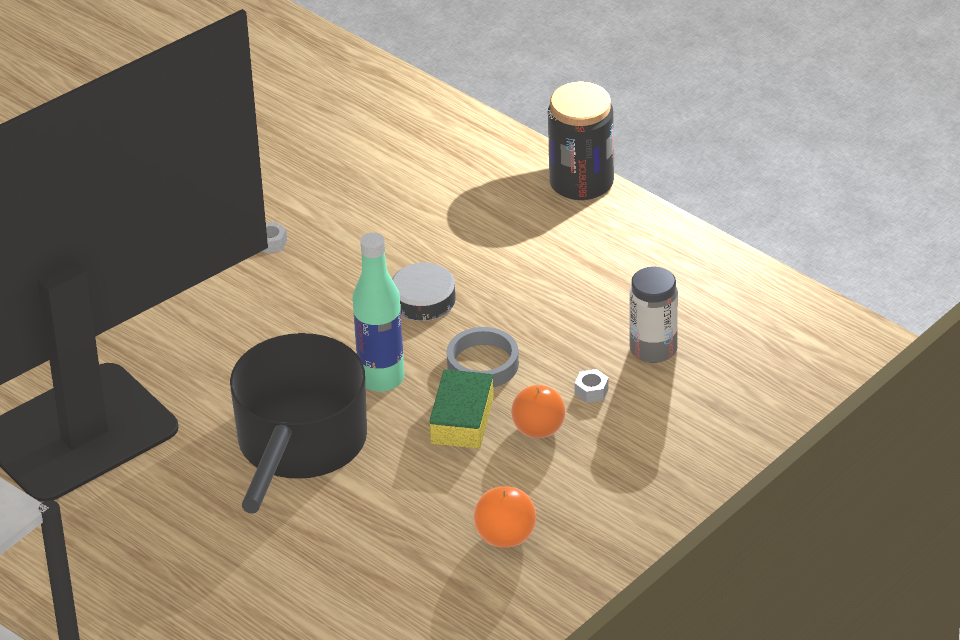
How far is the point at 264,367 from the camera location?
467.4cm

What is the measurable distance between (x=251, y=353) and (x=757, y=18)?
1.877m

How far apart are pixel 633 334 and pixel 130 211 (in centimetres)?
67.8

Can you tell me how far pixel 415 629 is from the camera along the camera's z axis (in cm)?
440.1

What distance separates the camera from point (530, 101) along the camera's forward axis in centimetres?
611.5

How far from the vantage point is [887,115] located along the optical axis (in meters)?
6.058

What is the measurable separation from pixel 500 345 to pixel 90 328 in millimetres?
557

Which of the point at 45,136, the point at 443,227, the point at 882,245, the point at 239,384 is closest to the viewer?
the point at 45,136

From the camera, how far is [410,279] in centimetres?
482.3

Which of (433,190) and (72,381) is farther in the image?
(433,190)

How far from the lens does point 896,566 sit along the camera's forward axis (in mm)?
4801

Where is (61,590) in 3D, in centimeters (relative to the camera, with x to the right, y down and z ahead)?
(-42.7, 27.6, 374.5)

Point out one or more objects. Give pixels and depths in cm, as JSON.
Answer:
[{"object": "monitor", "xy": [118, 240], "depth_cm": 452.7}, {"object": "pot", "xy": [297, 409], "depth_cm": 468.9}]

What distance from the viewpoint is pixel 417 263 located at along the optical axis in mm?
4847

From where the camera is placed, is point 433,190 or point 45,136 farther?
point 433,190

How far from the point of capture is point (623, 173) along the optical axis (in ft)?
19.580

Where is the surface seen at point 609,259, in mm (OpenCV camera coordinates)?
(173, -81, 4894)

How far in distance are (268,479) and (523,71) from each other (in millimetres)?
1868
